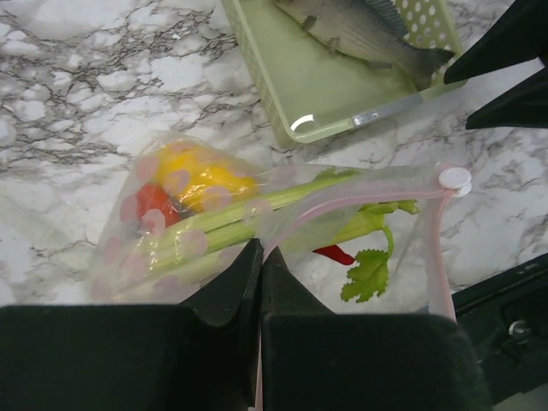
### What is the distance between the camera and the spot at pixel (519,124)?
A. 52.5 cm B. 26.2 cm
B. 26.2 cm

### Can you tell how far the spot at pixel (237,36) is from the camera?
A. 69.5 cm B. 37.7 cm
B. 37.7 cm

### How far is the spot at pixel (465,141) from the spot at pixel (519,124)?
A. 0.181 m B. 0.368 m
A. 0.181 m

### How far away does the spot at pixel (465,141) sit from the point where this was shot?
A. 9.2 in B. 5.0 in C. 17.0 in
C. 17.0 in

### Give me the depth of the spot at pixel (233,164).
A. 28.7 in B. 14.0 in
B. 14.0 in

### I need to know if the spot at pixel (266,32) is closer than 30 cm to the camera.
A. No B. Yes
A. No

